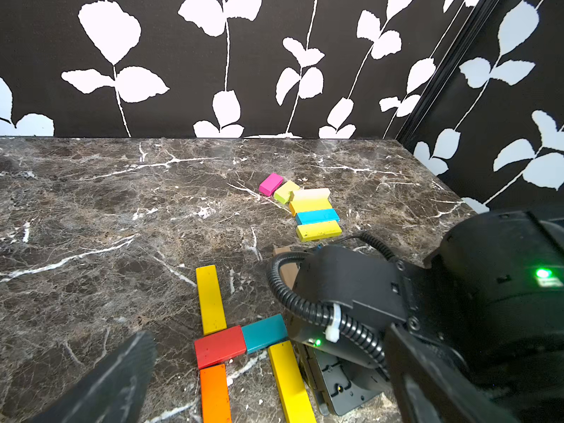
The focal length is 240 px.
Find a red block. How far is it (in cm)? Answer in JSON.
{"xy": [223, 345], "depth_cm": 29.5}
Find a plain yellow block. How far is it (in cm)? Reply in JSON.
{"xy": [324, 230], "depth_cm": 46.7}
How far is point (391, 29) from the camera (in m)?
0.63
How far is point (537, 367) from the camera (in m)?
0.10
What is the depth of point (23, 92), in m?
0.47
